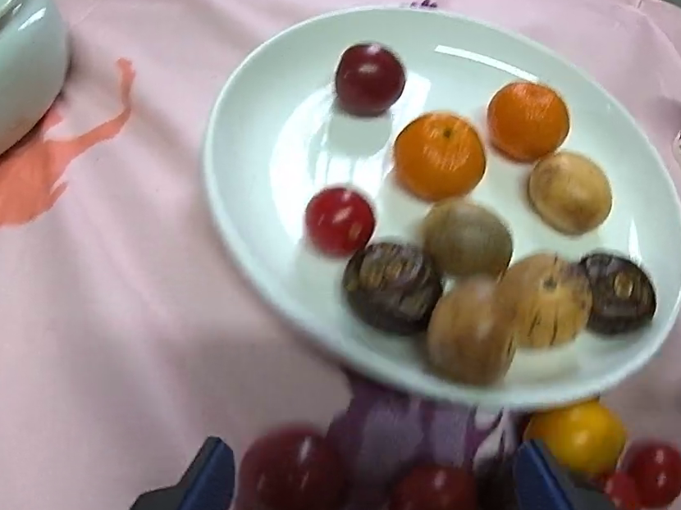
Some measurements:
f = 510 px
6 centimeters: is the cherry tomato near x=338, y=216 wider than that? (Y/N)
N
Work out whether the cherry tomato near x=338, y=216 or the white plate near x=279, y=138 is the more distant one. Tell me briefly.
The white plate, I'd say.
